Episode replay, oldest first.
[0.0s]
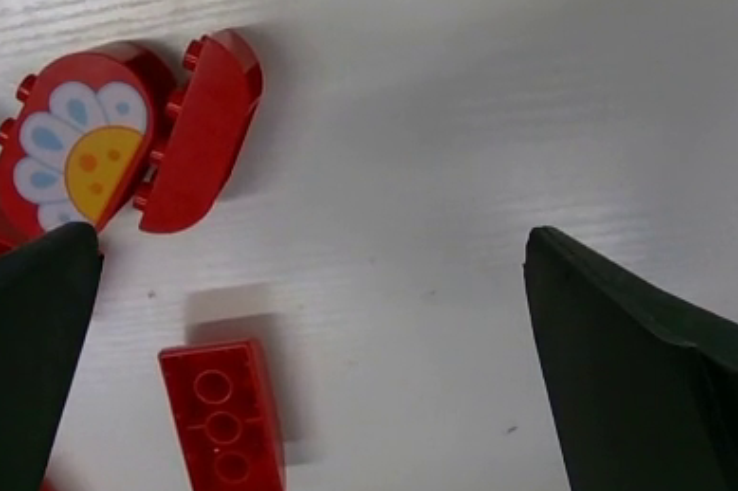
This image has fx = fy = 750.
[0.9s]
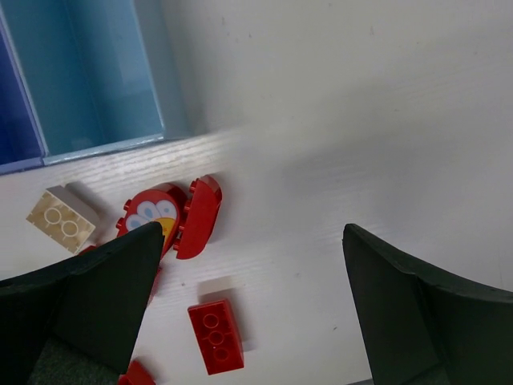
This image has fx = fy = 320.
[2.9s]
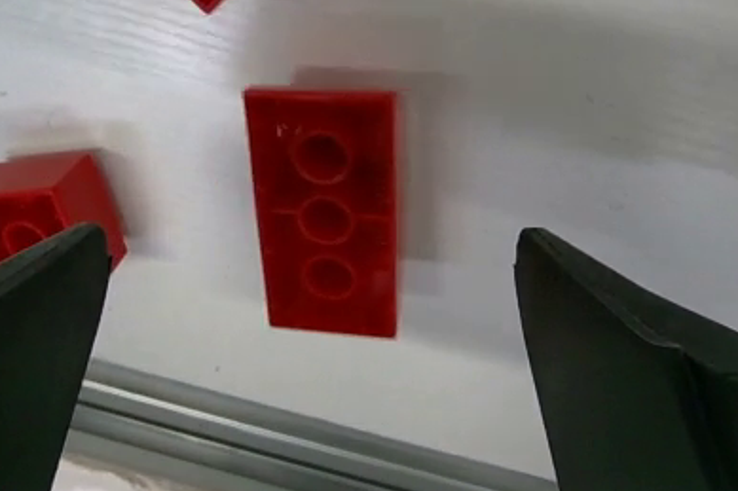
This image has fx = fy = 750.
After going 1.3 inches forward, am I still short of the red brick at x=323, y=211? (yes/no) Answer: No.
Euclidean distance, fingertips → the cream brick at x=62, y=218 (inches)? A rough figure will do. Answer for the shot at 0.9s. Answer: Approximately 7 inches.
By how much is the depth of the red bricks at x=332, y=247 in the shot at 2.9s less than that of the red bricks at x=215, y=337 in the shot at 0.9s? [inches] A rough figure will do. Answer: 4 inches.
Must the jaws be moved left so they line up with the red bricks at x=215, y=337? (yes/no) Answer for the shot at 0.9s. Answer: Yes.
